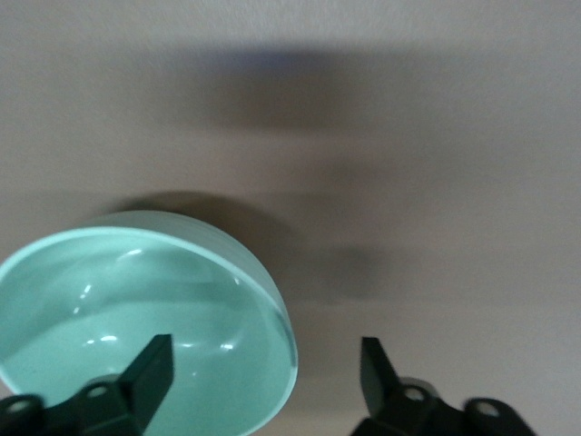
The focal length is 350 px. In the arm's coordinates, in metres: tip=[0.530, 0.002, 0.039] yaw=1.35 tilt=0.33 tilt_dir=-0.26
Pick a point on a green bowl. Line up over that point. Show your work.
Green bowl: pixel (92, 290)
Where the gripper would land: (271, 321)
Gap right in the image ≈ -0.094 m
Gap up in the image ≈ 0.013 m
Image right, in the arm's axes = (cos(yaw), sin(yaw)) = (cos(1.35), sin(1.35)) = (0.219, 0.976)
Image up, in the arm's axes = (-sin(yaw), cos(yaw)) = (-0.976, 0.219)
Move = gap right × image right + gap up × image up = -0.094 × (0.219, 0.976) + 0.013 × (-0.976, 0.219) = (-0.033, -0.089) m
Goal = tip + move = (0.530, 0.002) + (-0.033, -0.089) = (0.497, -0.087) m
Distance to move = √((-0.033)² + (-0.089)²) = 0.095 m
Lined up before moving (within 0.02 m)? 0.095 ≥ 0.02, so no
